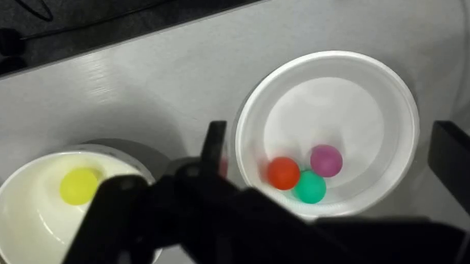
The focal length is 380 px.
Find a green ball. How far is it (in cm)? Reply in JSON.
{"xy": [310, 187], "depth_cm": 45.1}
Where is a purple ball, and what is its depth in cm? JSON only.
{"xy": [327, 161], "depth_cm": 44.8}
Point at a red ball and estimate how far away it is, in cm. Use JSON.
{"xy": [283, 172], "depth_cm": 44.8}
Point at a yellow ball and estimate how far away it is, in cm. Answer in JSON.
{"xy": [79, 185], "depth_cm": 43.0}
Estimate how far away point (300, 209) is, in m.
0.473
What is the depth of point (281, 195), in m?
0.472
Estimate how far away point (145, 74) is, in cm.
43.4
